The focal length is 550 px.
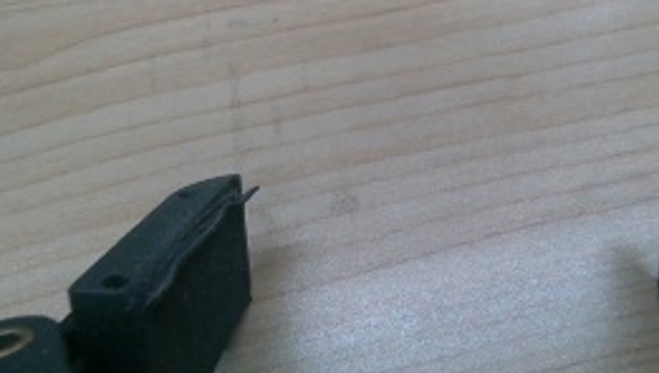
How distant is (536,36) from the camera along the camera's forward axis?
0.130 m

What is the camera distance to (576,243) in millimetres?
107

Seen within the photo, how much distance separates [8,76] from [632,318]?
0.497 feet

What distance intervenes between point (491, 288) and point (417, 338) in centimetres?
1.8

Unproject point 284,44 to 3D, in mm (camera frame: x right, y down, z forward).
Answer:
(-11, -35, 138)

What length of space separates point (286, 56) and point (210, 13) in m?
0.025

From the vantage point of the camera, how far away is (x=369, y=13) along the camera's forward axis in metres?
0.139

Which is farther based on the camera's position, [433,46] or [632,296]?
[433,46]

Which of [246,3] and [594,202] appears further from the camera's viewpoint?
[246,3]

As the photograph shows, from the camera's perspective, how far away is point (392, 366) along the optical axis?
0.102 m

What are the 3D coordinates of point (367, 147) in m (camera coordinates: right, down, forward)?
(0.009, -0.009, 0.122)

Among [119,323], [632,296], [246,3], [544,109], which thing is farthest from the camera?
[246,3]

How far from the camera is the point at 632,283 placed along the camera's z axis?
0.102 metres

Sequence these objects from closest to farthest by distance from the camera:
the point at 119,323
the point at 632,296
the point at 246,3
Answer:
1. the point at 119,323
2. the point at 632,296
3. the point at 246,3

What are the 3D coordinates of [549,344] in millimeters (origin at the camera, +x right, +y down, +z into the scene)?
(42, 30, 100)

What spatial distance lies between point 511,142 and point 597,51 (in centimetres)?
3.5

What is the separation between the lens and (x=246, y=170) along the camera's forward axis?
0.123 metres

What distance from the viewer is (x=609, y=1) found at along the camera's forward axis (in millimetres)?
133

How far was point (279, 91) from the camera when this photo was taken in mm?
132

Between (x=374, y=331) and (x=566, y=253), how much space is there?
0.042 metres

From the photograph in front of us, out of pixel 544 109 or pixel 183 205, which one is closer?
pixel 183 205

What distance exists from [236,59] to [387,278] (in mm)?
66

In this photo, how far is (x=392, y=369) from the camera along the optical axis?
0.102 m
